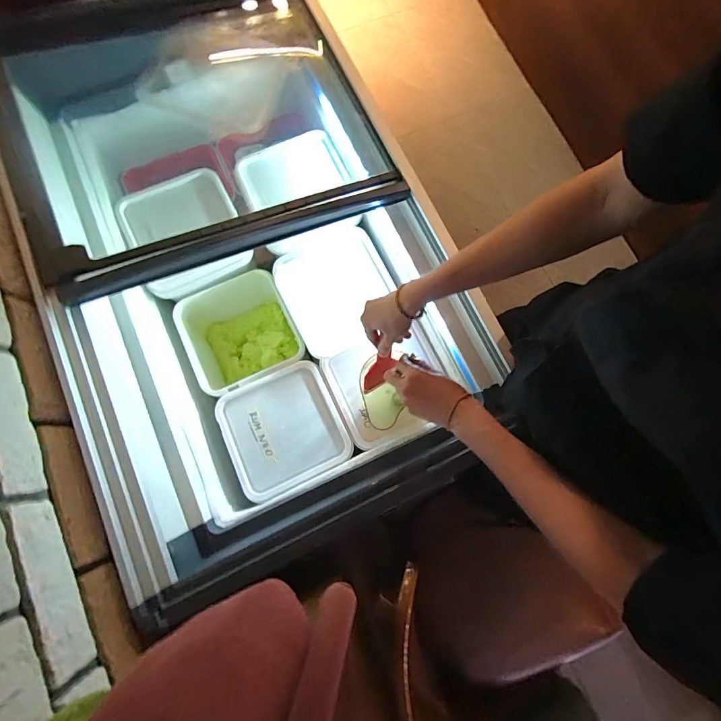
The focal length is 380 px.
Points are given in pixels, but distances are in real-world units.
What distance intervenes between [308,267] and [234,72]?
442 mm

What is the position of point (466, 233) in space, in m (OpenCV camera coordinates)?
(0.438, -0.524, 1.555)

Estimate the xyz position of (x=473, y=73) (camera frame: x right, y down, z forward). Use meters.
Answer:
(0.480, -1.223, 1.603)

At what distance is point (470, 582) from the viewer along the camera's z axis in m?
0.885

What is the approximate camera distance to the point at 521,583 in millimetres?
883

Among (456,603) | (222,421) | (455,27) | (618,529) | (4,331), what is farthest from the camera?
(455,27)

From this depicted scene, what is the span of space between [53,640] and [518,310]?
0.765m

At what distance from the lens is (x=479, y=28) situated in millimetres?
1587

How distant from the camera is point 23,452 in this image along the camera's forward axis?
45.8 cm

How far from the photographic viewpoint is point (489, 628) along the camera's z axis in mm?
833

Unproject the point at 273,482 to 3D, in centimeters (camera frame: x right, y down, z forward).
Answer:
(-16.9, 23.7, 73.0)

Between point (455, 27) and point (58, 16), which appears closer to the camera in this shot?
point (58, 16)

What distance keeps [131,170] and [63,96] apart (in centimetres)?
20.1

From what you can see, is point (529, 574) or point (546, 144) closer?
point (529, 574)

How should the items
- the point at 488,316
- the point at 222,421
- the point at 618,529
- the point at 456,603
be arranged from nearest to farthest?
the point at 618,529 → the point at 488,316 → the point at 222,421 → the point at 456,603

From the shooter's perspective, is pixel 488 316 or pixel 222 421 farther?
pixel 222 421

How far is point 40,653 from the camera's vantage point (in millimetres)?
372

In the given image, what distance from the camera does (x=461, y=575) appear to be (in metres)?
0.891

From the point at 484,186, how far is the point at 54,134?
4.880ft

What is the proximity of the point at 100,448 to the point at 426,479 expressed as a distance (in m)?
0.510

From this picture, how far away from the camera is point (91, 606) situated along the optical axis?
0.462 meters

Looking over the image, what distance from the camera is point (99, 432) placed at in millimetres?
596

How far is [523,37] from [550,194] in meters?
1.780
